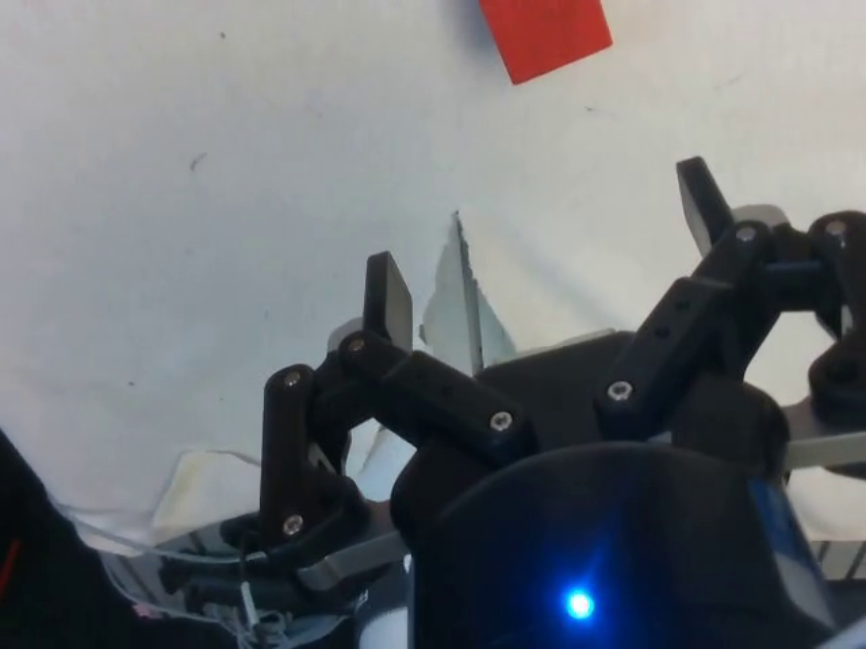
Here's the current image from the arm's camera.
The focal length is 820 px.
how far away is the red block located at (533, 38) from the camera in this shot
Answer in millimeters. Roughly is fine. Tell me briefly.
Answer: The depth is 374 millimetres.
